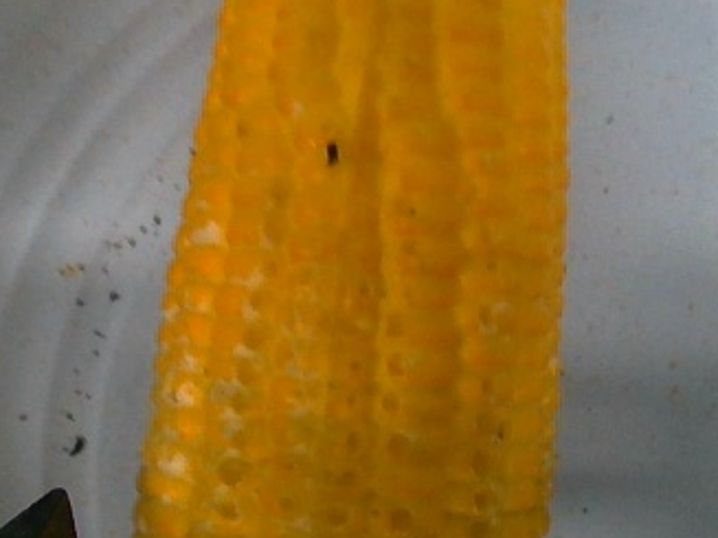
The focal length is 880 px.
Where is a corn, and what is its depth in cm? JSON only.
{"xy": [343, 486], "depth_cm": 8.4}
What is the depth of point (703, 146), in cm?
12.8
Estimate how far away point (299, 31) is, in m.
0.088
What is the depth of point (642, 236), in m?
0.129
